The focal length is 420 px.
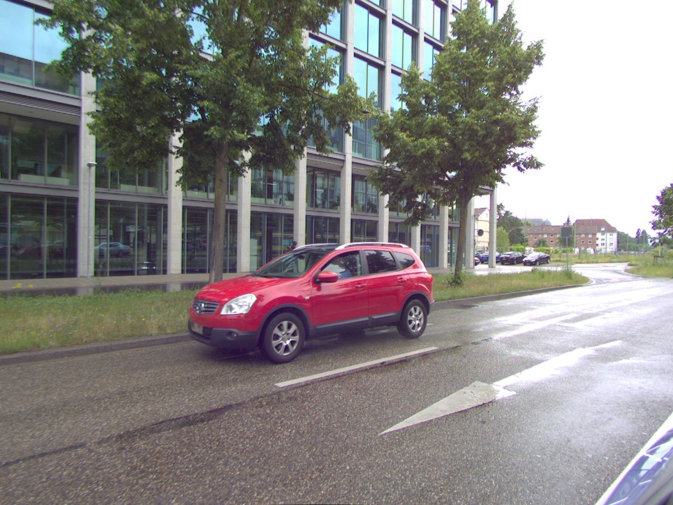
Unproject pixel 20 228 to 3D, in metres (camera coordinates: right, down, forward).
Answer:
(-13.28, -0.96, 17.05)

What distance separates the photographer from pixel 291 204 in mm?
26420

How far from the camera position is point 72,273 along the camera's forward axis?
19.7m

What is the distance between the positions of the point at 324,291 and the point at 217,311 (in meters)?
1.53

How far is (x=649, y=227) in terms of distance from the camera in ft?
123

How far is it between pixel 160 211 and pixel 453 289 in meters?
14.8

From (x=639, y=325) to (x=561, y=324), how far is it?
1515 mm

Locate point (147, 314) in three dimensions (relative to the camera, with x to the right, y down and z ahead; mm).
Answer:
(-3596, 1127, 7822)

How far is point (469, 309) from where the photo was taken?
447 inches

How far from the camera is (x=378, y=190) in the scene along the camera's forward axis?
18286mm

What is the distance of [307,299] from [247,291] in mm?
825

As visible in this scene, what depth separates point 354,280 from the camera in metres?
6.43

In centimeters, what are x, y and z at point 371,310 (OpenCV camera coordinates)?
(55, 88, 661)

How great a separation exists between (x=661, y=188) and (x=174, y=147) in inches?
2000

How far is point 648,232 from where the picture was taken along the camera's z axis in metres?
37.4

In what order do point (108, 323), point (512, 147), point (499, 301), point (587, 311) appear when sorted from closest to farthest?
point (108, 323)
point (587, 311)
point (499, 301)
point (512, 147)

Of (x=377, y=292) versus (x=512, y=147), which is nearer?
(x=377, y=292)

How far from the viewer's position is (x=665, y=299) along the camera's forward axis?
13857 mm

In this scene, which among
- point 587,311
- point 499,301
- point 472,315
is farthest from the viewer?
point 499,301

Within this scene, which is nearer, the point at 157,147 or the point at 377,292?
the point at 377,292

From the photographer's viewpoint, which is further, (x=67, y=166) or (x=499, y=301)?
(x=67, y=166)

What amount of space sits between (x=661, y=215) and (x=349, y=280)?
50455 millimetres

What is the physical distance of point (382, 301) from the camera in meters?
6.77
